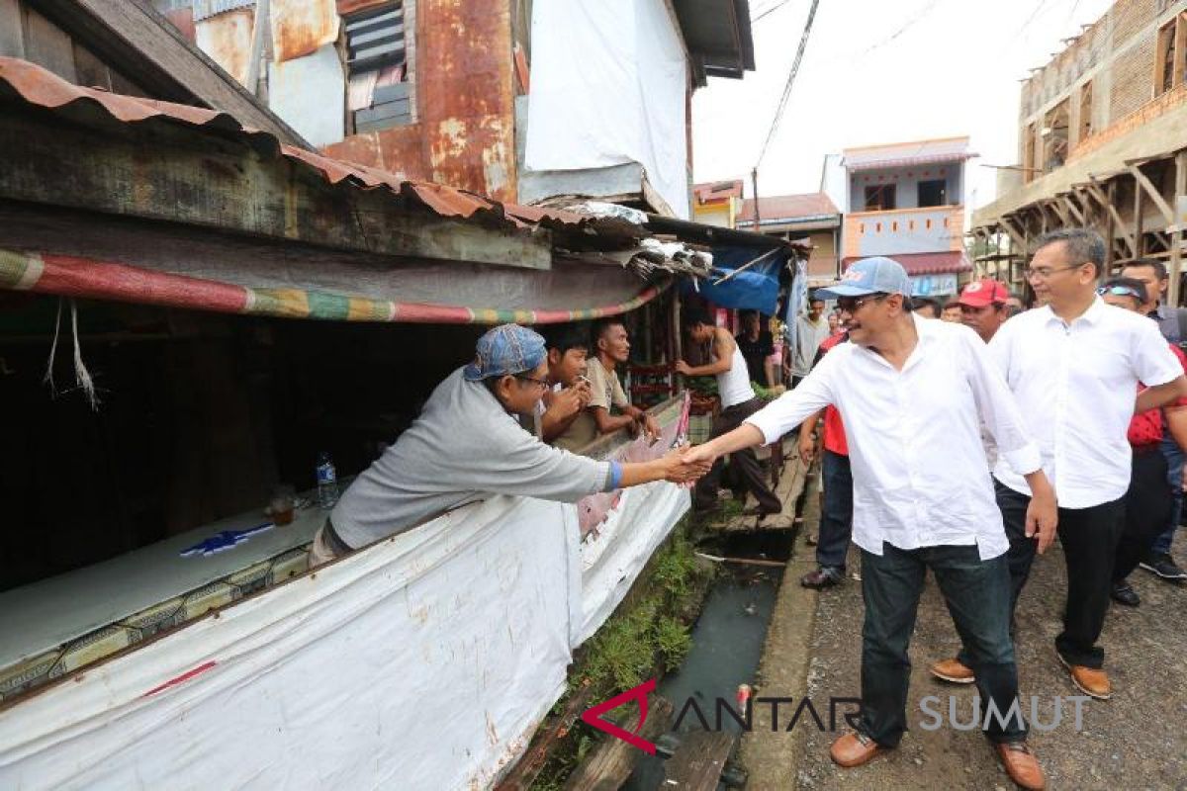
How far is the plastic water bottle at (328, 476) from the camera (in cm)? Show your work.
Endpoints: (324, 452), (328, 506)
True size ≈ 35.9 cm
Size in pixels = √((328 - 324)² + (506 - 452)²) = 54 px
Focal length ≈ 610 px
Depth = focal length × true size / size in pixels = 610 × 35.9 / 54 = 405.5 cm
